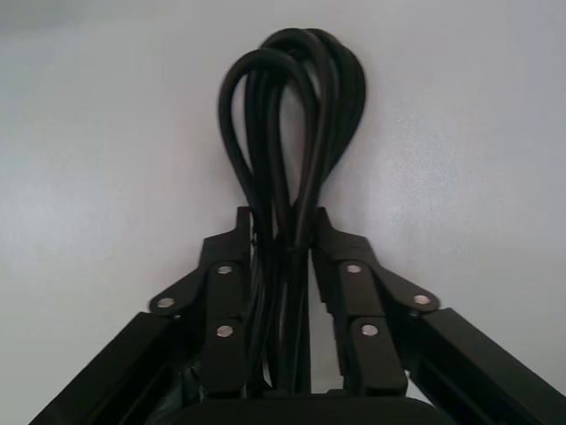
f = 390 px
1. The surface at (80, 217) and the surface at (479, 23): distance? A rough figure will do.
~22 cm
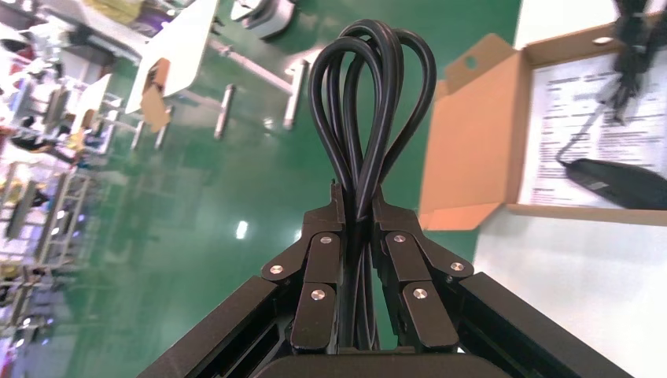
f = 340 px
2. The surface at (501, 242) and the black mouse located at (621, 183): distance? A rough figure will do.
~16 cm
